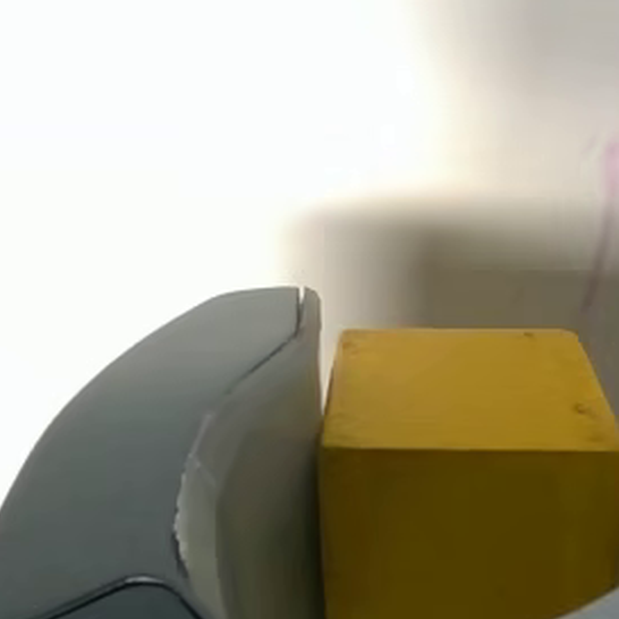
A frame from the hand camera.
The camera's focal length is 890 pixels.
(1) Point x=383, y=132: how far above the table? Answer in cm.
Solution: 0 centimetres
